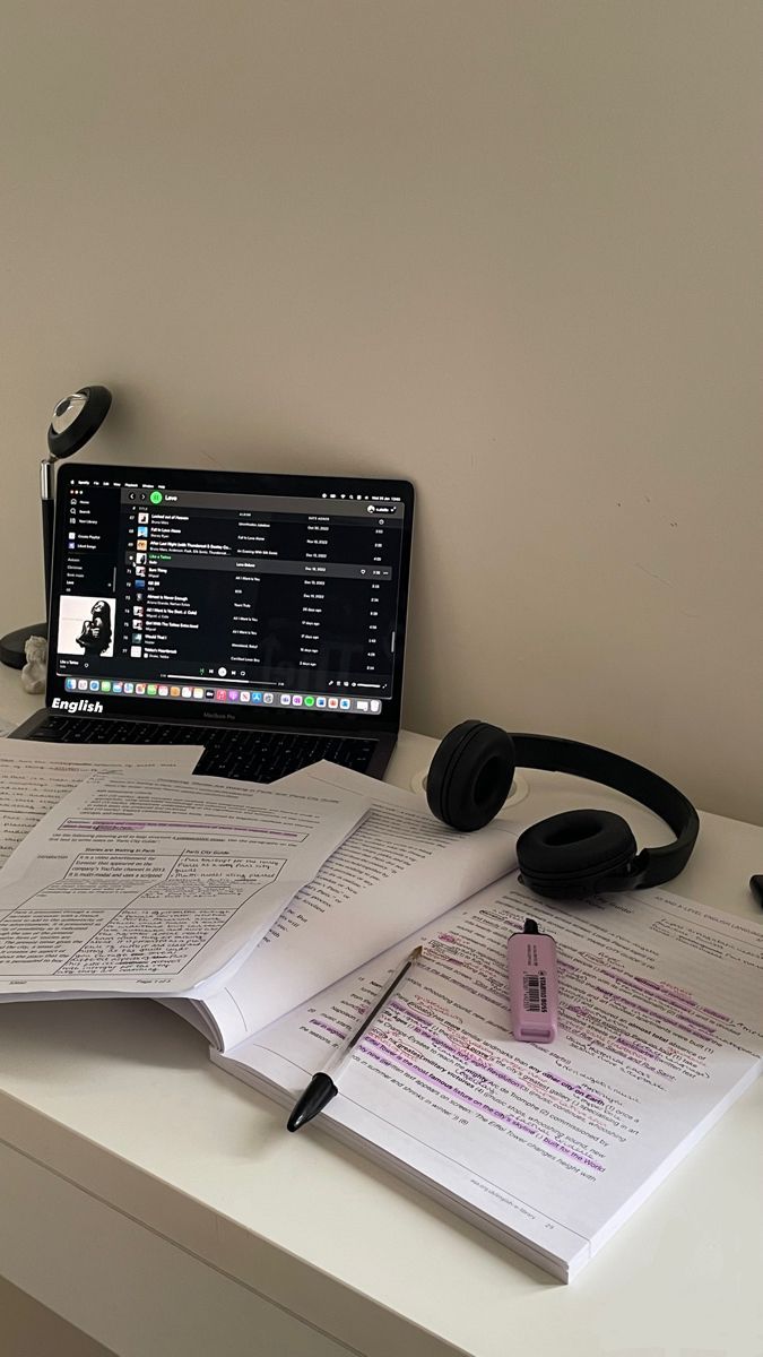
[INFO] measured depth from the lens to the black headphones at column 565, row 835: 121 centimeters.
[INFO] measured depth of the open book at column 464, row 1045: 105 centimeters.
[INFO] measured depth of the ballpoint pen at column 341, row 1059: 103 centimeters.
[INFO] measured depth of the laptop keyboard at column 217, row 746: 141 centimeters.
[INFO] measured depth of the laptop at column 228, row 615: 146 centimeters.
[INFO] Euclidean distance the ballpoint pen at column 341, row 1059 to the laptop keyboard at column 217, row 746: 42 centimeters.
